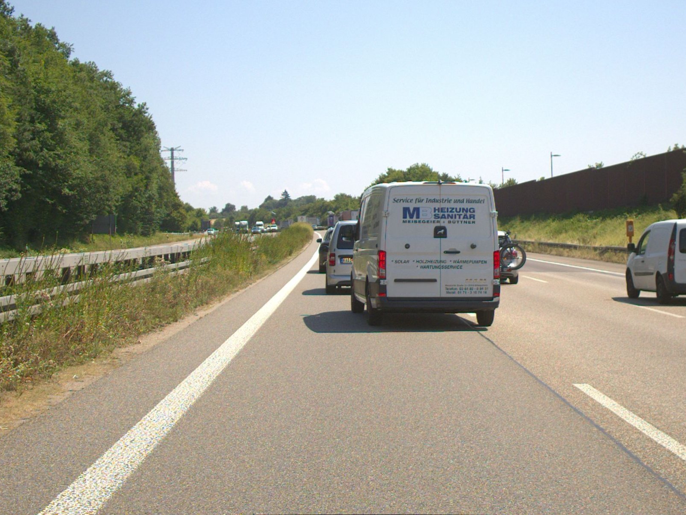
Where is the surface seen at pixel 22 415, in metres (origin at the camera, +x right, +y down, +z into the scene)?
(-2.68, 1.31, 12.35)

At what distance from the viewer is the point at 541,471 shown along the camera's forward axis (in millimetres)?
9450

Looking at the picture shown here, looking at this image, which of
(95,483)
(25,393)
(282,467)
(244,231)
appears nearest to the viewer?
(95,483)

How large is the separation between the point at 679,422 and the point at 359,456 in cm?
323

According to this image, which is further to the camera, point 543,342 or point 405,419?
point 543,342

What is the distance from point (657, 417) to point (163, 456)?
14.5 ft

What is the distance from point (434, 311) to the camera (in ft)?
70.4

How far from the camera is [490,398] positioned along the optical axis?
1372cm

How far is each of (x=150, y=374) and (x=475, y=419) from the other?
492cm

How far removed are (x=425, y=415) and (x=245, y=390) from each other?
8.46 feet

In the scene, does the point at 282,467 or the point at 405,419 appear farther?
the point at 405,419

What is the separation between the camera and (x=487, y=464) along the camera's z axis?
9797mm

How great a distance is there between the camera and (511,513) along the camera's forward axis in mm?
8169

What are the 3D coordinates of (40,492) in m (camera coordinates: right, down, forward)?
(-1.82, 1.40, 8.84)

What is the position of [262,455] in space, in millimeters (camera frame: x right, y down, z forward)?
(-556, 1357, 10137)

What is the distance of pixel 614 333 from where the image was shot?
876 inches

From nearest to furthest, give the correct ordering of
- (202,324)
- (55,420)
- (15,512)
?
(15,512) < (55,420) < (202,324)

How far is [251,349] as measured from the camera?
19209mm

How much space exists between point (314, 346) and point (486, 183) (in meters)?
4.29

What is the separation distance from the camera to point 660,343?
20.2m

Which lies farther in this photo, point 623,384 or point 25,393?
point 623,384

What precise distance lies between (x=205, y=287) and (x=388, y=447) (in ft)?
68.0

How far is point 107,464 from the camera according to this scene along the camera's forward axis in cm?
969
